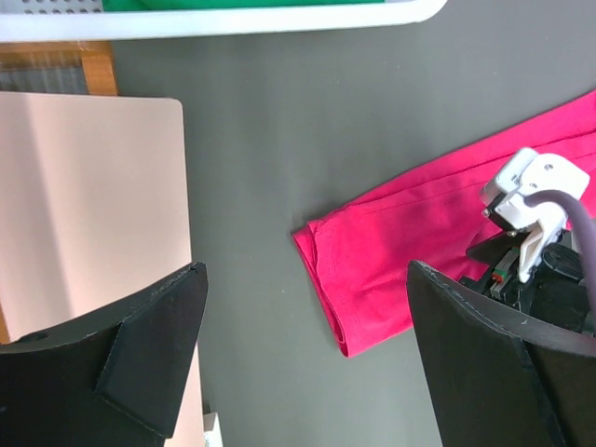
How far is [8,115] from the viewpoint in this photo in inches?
9.72

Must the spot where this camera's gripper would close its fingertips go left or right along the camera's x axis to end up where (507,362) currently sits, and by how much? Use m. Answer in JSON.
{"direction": "right", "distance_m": 0.041}

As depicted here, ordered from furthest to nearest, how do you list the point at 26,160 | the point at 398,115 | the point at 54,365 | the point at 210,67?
the point at 398,115, the point at 210,67, the point at 26,160, the point at 54,365

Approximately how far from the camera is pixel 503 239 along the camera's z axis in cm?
32.8

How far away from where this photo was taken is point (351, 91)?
1.123 ft

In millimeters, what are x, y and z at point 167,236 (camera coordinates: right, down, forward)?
(-107, 9, 286)

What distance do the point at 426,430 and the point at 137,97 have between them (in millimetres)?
438

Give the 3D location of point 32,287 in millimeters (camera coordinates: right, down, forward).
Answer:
(-192, 45, 256)

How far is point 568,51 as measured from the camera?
1.298ft

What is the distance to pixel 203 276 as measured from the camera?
5.78 inches

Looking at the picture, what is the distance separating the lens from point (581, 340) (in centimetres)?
7.1

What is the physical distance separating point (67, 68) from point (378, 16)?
0.778 ft

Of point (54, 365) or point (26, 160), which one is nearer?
point (54, 365)

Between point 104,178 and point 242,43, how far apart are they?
16.3 centimetres

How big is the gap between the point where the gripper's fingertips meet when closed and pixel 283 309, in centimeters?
20.8

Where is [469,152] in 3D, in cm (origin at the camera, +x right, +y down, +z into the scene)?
(17.3, -7.4, 37.4)

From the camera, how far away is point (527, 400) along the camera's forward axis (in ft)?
0.219

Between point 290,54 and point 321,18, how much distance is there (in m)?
0.106

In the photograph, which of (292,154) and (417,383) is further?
(417,383)

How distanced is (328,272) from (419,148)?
0.154 m

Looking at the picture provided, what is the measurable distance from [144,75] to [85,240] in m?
0.142

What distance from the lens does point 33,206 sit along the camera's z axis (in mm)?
253

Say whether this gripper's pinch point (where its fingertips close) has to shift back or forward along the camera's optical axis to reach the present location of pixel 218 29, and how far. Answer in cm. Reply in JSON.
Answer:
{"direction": "forward", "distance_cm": 6.5}

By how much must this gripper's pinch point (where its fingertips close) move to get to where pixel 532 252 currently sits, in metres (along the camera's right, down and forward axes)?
(0.154, 0.000, 0.094)

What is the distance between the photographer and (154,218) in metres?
0.281

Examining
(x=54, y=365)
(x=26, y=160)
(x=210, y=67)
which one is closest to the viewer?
(x=54, y=365)
